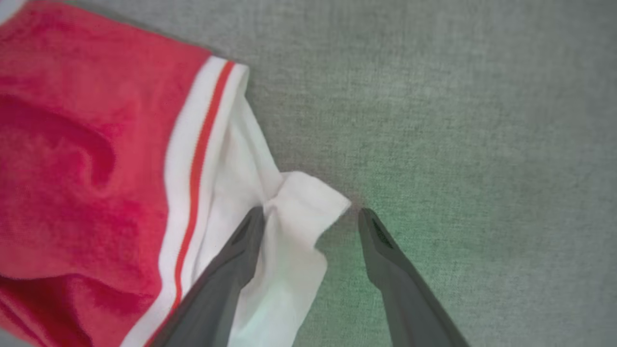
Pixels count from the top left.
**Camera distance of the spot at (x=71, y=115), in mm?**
Looks like 92mm.

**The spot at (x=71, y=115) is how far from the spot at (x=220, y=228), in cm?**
roughly 7.5cm

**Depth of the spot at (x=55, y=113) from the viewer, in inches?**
Maybe 3.6in.

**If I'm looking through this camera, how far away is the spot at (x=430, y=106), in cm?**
Somewhere near 9.9cm.

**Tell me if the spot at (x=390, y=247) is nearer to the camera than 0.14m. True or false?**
true

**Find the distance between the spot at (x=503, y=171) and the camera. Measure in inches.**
4.1in from the camera.

